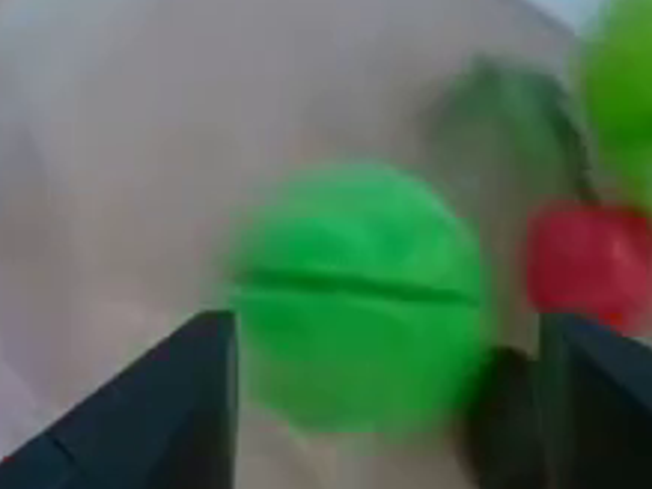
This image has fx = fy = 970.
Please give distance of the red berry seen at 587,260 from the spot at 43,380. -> 123 mm
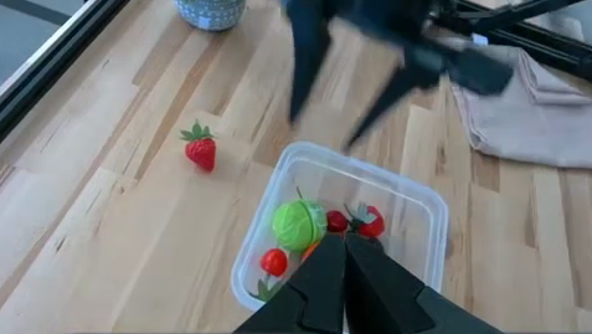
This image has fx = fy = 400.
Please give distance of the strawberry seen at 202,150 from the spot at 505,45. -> 543 mm
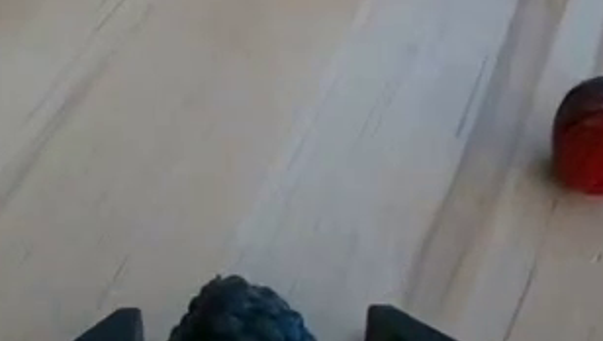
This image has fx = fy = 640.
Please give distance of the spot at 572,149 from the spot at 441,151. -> 24 mm
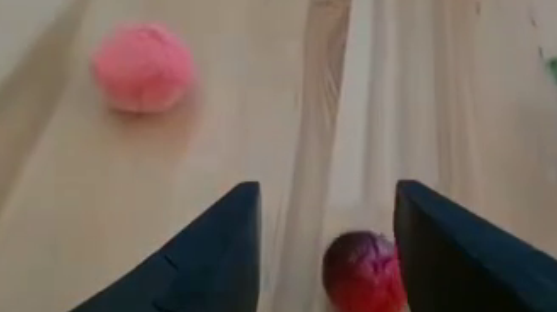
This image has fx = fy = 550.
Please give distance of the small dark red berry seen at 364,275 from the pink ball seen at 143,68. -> 85 mm
